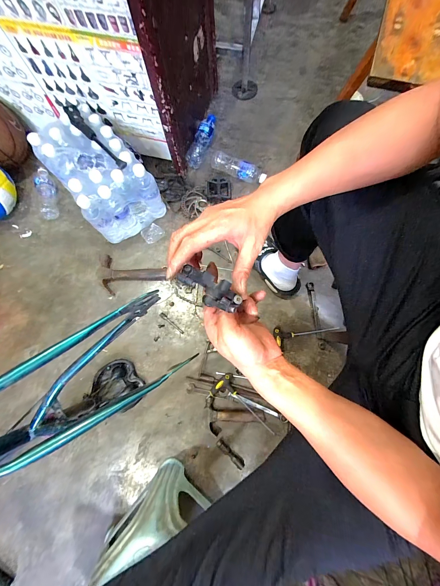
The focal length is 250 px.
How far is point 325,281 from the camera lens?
83.6 centimetres

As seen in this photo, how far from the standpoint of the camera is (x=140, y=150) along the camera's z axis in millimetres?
964

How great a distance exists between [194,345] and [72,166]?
641 millimetres

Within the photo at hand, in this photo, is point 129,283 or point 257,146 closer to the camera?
point 129,283

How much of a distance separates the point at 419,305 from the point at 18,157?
127.7 cm

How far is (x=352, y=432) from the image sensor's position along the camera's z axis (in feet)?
0.952

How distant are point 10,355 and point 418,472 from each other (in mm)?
1039

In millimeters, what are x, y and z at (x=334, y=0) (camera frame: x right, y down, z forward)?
(566, -1444, 1223)

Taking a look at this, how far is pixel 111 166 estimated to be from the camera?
72.3 cm

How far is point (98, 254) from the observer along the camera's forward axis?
87.5 centimetres

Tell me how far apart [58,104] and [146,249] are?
1.815 feet

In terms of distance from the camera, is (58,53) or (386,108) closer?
(386,108)

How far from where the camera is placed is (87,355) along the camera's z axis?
1.475 feet

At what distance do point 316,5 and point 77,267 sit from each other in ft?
5.363

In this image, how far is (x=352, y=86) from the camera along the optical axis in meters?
0.688

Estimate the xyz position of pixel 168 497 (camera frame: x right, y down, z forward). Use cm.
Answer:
(-11.8, 47.1, 57.0)

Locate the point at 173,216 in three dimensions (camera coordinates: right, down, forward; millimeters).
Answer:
(-173, -283, 913)

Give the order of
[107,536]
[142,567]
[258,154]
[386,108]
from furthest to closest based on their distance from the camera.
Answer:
[258,154]
[107,536]
[142,567]
[386,108]

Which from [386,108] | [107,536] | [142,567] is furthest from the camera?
[107,536]

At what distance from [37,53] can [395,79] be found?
915 mm

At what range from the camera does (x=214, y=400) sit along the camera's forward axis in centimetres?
73.7

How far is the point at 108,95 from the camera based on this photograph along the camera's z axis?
2.460 feet

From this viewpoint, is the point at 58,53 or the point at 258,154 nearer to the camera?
the point at 58,53
